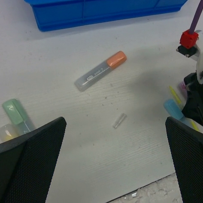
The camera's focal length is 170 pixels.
How wide does the hand have to open to take the orange-capped marker @ [101, 70]? Give it in cm. Just the number.
2.4
Which is farther from the spot the photo was taken from, the orange-capped marker @ [101, 70] or the green marker @ [15, 113]?
orange-capped marker
What's the overall length of the orange-capped marker @ [101, 70]? Give it in cm. Just the number.
11.7
Find the distance between the yellow marker @ [6, 132] and the camera. Give it in cm. Just the number.
27.4
